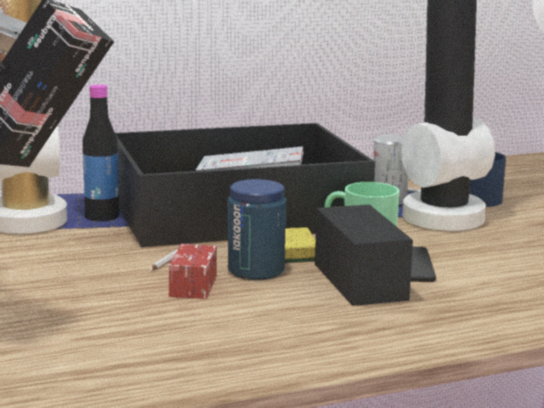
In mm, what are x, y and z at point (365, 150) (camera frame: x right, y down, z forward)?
(228, -129, 2634)

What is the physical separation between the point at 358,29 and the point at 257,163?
31.02 inches

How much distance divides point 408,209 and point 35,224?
63.6cm

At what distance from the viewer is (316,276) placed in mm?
1644

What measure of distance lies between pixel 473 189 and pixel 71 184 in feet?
2.919

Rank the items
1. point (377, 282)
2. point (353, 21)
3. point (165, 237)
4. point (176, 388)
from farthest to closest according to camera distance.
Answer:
point (353, 21)
point (165, 237)
point (377, 282)
point (176, 388)

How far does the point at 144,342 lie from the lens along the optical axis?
4.605 ft

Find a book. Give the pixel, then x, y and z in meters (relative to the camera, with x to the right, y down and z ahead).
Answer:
[253, 159], at (-0.032, -0.078, 1.903)

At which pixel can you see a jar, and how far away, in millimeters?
[257, 229], 1596 millimeters

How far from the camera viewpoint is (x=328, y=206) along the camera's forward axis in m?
1.811

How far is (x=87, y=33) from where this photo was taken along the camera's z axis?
1338 mm

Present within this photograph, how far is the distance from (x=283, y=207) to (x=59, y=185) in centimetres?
89.2

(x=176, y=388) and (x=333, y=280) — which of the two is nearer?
(x=176, y=388)

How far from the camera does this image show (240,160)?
1909 millimetres

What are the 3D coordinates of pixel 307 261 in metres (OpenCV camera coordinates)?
(0.055, 0.090, 1.704)

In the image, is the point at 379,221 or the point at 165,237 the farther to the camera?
the point at 165,237

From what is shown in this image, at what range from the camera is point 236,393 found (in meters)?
1.274

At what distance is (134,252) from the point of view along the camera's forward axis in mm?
1732

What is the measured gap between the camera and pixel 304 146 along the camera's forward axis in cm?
210.3
